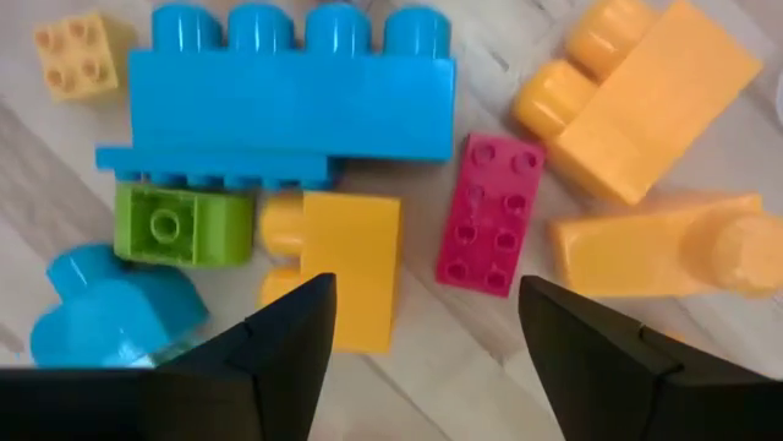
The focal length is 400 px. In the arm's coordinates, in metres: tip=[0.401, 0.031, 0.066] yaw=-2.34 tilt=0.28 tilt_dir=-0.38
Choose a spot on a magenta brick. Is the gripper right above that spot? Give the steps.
Magenta brick: pixel (489, 214)
Where the gripper would land: (433, 246)
Gap right in the picture ≈ 0.023 m
Gap up in the picture ≈ 0.017 m
Picture right, in the arm's axes = (cos(yaw), sin(yaw)) = (cos(-2.34), sin(-2.34)) = (-0.696, -0.718)
Picture up, in the arm's axes = (-sin(yaw), cos(yaw)) = (0.718, -0.696)
Move = gap right × picture right + gap up × picture up = 0.023 × (-0.696, -0.718) + 0.017 × (0.718, -0.696) = (-0.004, -0.028) m
Target = tip + move = (0.401, 0.031) + (-0.004, -0.028) = (0.397, 0.003) m
Length of the move = √((-0.004)² + (-0.028)²) = 0.028 m
Lined up (within 0.02 m)? 0.028 ≥ 0.02, so no
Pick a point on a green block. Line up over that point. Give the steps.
Green block: pixel (171, 227)
Where the gripper would land: (433, 246)
Gap right in the picture ≈ -0.116 m
Gap up in the picture ≈ 0.009 m
Picture right, in the arm's axes = (cos(yaw), sin(yaw)) = (cos(-2.34), sin(-2.34)) = (-0.696, -0.718)
Picture up, in the arm's axes = (-sin(yaw), cos(yaw)) = (0.718, -0.696)
Move = gap right × picture right + gap up × picture up = -0.116 × (-0.696, -0.718) + 0.009 × (0.718, -0.696) = (0.087, 0.077) m
Target = tip + move = (0.401, 0.031) + (0.087, 0.077) = (0.488, 0.108) m
Length of the move = √(0.087² + 0.077²) = 0.116 m
Lined up before the move (within 0.02 m)? 0.116 ≥ 0.02, so no
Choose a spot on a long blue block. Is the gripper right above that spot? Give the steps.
Long blue block: pixel (294, 91)
Where the gripper would land: (433, 246)
Gap right in the picture ≈ -0.053 m
Gap up in the picture ≈ 0.063 m
Picture right, in the arm's axes = (cos(yaw), sin(yaw)) = (cos(-2.34), sin(-2.34)) = (-0.696, -0.718)
Picture up, in the arm's axes = (-sin(yaw), cos(yaw)) = (0.718, -0.696)
Move = gap right × picture right + gap up × picture up = -0.053 × (-0.696, -0.718) + 0.063 × (0.718, -0.696) = (0.082, -0.006) m
Target = tip + move = (0.401, 0.031) + (0.082, -0.006) = (0.483, 0.025) m
Length of the move = √(0.082² + (-0.006)²) = 0.082 m
Lined up (within 0.02 m)? 0.082 ≥ 0.02, so no
